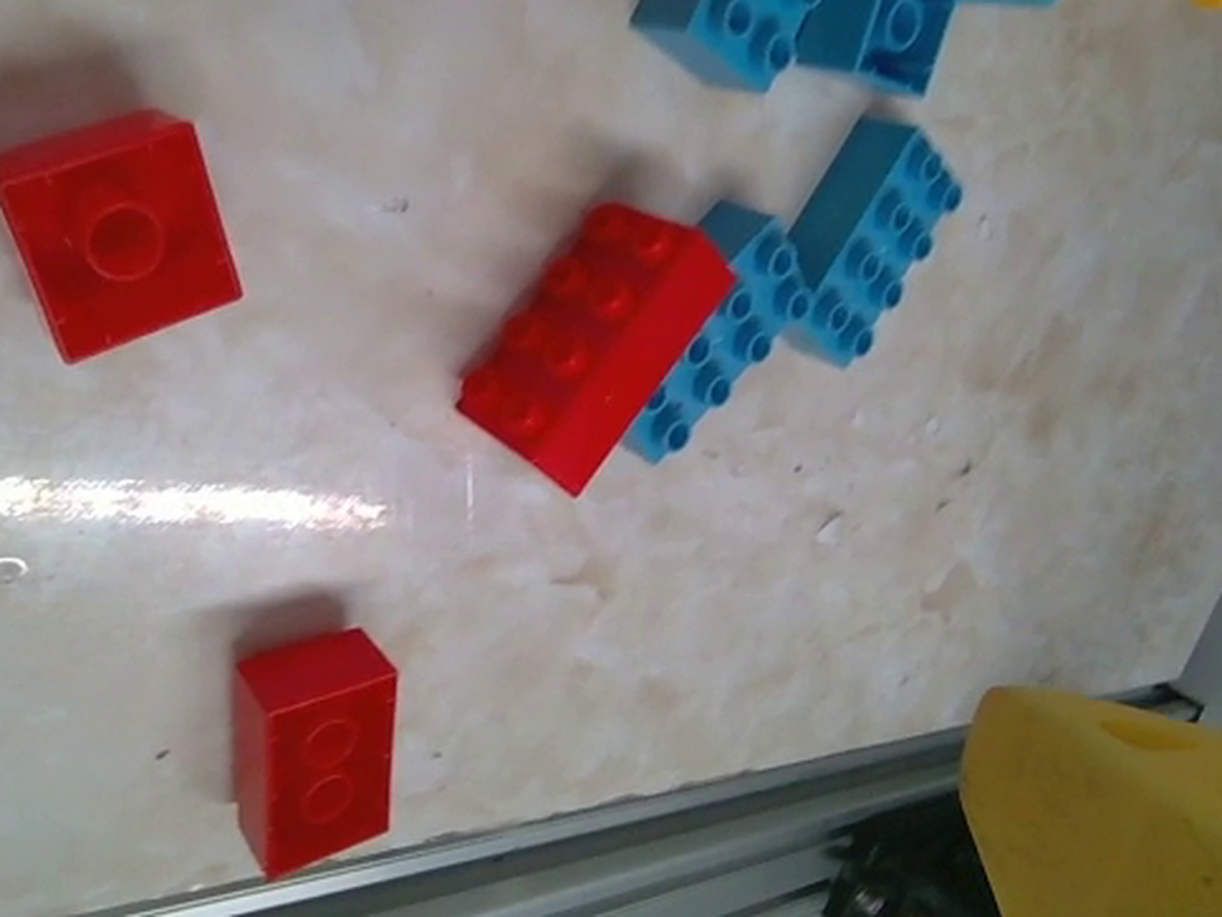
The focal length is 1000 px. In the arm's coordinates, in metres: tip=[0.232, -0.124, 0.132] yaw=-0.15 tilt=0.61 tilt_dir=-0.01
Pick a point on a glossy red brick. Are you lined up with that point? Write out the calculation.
Glossy red brick: at (109, 205)
Spot straight below the gripper: (109, 347)
Offset right in the image ≈ -0.003 m
Offset up in the image ≈ 0.033 m
Image right, in the arm's axes = (cos(yaw), sin(yaw)) = (cos(-0.15), sin(-0.15)) = (0.989, -0.149)
Image up, in the arm's axes = (-sin(yaw), cos(yaw)) = (0.149, 0.989)
Move = offset right × image right + offset up × image up = -0.003 × (0.989, -0.149) + 0.033 × (0.149, 0.989) = (0.002, 0.033) m
Goal = tip + move = (0.232, -0.124) + (0.002, 0.033) = (0.234, -0.091) m
Distance to move = √(0.002² + 0.033²) = 0.033 m
Lined up (within 0.02 m)? 0.033 ≥ 0.02, so no
